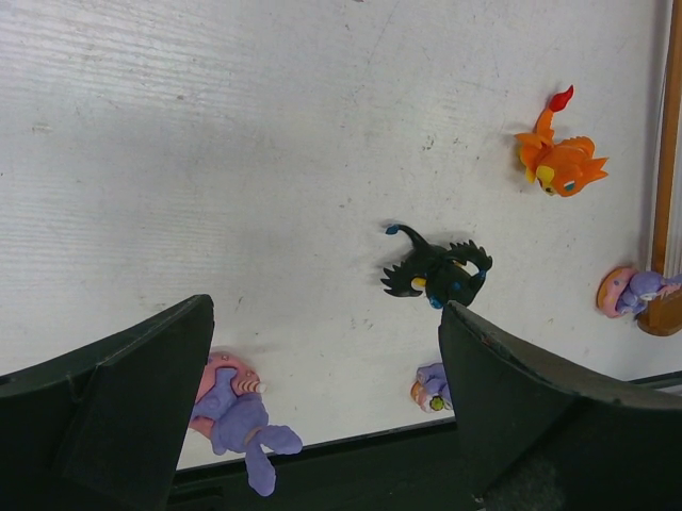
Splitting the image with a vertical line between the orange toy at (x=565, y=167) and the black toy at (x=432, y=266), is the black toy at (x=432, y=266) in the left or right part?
Left.
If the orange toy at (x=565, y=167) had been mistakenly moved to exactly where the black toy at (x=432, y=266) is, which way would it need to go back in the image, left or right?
Right.
